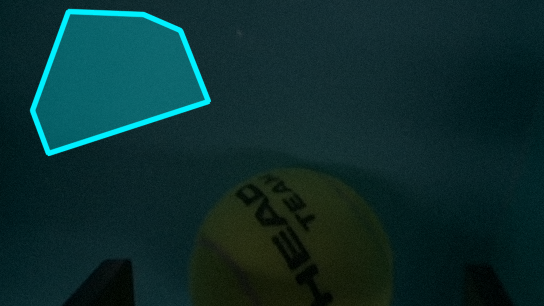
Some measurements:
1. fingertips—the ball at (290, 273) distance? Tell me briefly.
Estimated at 0.4 inches.
